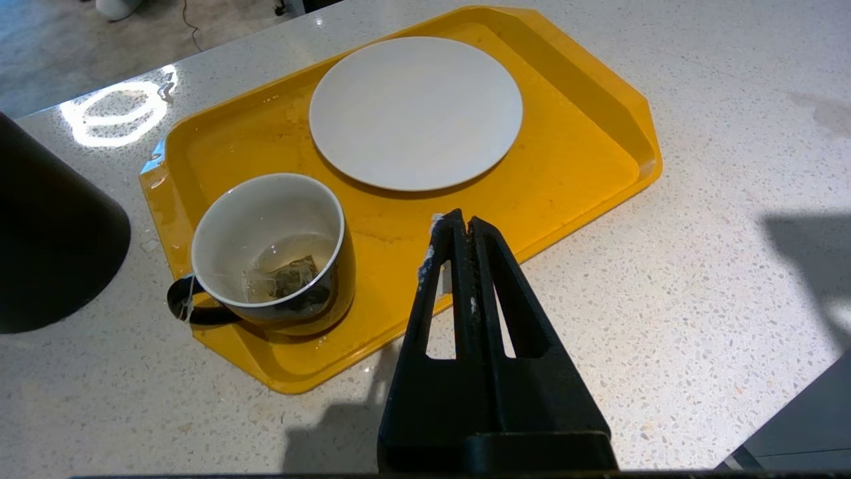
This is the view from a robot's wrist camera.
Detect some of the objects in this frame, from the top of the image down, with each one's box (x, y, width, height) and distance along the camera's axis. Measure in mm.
1. yellow tray: [140, 7, 522, 386]; 415 mm
2. white plate: [309, 37, 214, 154]; 423 mm
3. black cylindrical container: [0, 114, 130, 219]; 310 mm
4. white mug: [168, 173, 187, 162]; 294 mm
5. tea bag: [244, 255, 74, 48]; 306 mm

